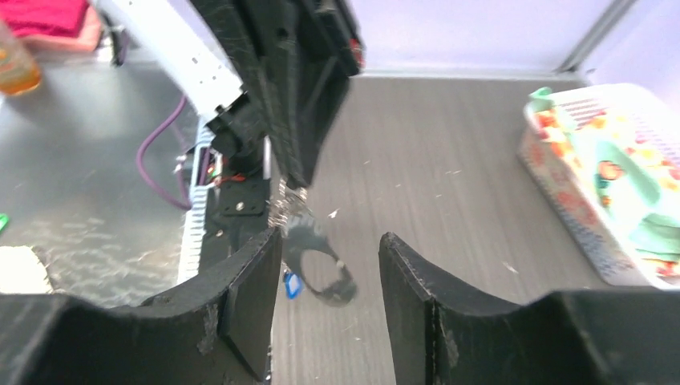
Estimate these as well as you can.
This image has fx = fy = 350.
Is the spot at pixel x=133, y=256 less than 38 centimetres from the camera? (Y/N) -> N
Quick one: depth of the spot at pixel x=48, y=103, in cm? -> 61.2 centimetres.
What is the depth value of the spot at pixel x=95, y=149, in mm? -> 574 millimetres, roughly.
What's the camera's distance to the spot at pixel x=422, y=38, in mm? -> The spot at pixel x=422, y=38 sits about 761 millimetres away.
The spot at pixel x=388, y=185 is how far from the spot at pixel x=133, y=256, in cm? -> ~40.9 centimetres
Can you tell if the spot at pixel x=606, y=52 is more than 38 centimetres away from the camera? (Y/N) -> Y
